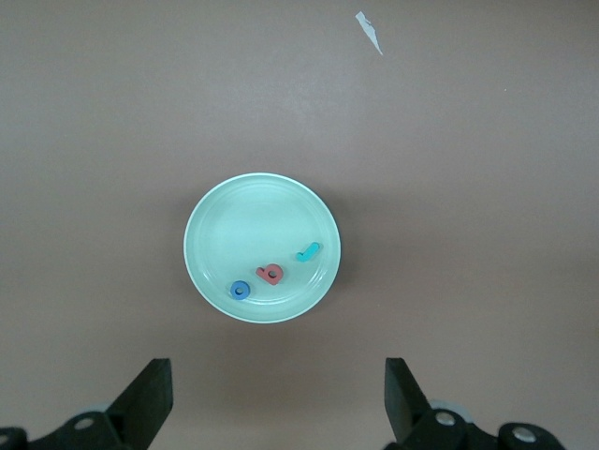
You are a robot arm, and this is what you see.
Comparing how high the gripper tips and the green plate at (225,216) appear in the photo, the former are lower.
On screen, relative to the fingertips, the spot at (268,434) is lower.
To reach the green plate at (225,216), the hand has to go left.
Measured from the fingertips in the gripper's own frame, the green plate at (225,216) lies 3.5 inches to the left, 2.0 inches up and 12.2 inches forward.
